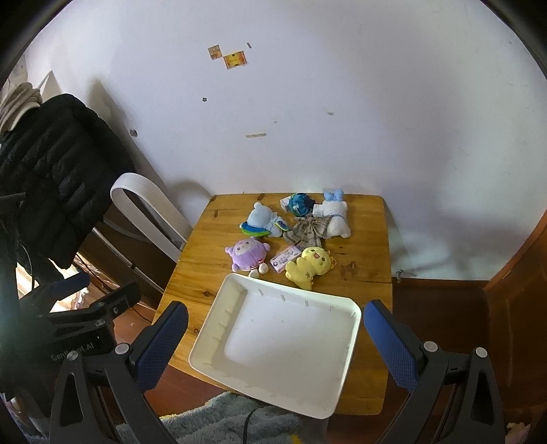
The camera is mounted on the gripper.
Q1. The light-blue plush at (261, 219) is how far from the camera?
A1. 640 mm

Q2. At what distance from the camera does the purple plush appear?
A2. 565 mm

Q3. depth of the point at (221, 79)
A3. 509 mm

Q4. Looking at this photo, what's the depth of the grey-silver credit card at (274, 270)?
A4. The camera can't see the grey-silver credit card from here.

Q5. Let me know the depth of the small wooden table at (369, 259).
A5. 516 mm

